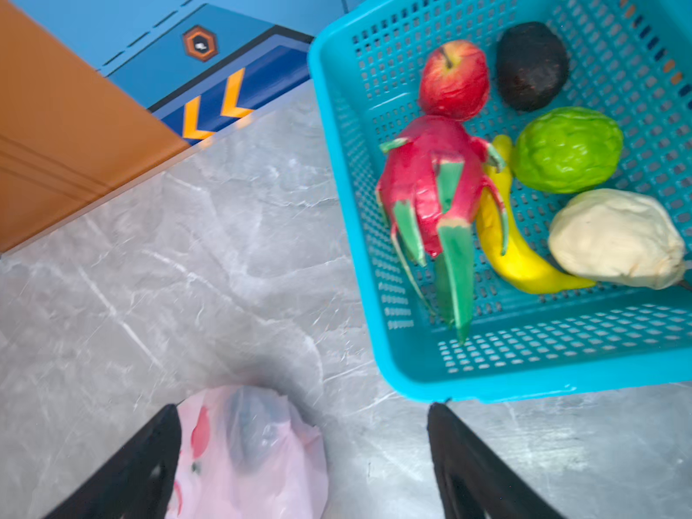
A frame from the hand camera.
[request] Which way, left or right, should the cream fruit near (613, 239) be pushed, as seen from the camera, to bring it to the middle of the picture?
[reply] Left
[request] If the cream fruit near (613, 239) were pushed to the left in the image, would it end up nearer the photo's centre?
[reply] Yes
